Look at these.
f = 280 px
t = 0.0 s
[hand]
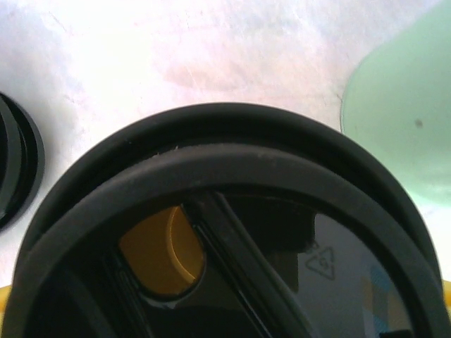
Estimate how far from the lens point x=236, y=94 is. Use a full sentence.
The camera is separated from point x=236, y=94 by 166 mm.

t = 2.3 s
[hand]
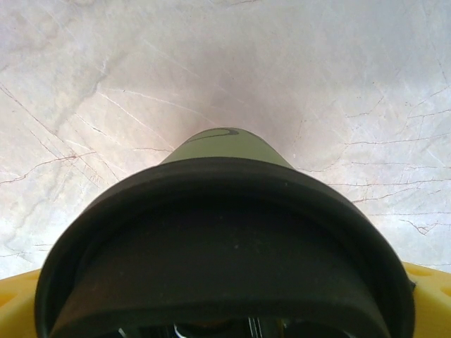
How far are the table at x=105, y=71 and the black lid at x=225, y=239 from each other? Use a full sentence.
The real-world distance between the table at x=105, y=71 and the black lid at x=225, y=239 is approximately 134 mm.

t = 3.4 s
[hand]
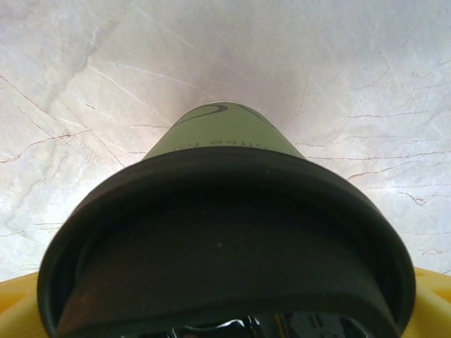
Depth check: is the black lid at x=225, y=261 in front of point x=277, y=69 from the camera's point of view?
yep

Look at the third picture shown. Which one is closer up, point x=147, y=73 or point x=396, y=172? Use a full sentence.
For point x=147, y=73 versus point x=396, y=172, closer to the camera is point x=147, y=73.

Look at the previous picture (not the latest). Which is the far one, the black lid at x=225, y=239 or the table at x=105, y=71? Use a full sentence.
Out of the black lid at x=225, y=239 and the table at x=105, y=71, the one further from the camera is the table.

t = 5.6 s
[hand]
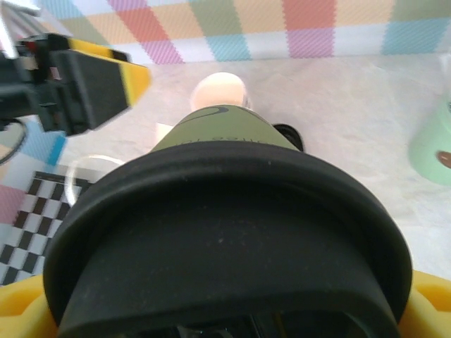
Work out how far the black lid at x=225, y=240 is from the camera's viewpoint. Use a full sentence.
The camera is separated from the black lid at x=225, y=240 by 52 mm.

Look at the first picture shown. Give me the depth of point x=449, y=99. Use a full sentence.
The distance between the lens and point x=449, y=99 is 94 mm.

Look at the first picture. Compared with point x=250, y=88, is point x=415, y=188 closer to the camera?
yep

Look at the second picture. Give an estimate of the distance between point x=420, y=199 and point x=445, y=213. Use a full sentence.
The segment joining point x=420, y=199 and point x=445, y=213 has a length of 20 mm.

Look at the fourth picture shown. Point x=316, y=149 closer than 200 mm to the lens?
nope

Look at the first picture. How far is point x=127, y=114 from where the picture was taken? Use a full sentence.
The estimated depth of point x=127, y=114 from the camera is 165 mm.

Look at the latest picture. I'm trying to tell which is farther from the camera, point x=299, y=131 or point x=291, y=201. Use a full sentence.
Of point x=299, y=131 and point x=291, y=201, the one with the larger depth is point x=299, y=131.

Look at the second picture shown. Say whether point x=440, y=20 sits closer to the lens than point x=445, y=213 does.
yep

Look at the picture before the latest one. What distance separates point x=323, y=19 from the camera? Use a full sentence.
The camera sees point x=323, y=19 at a depth of 134 mm.

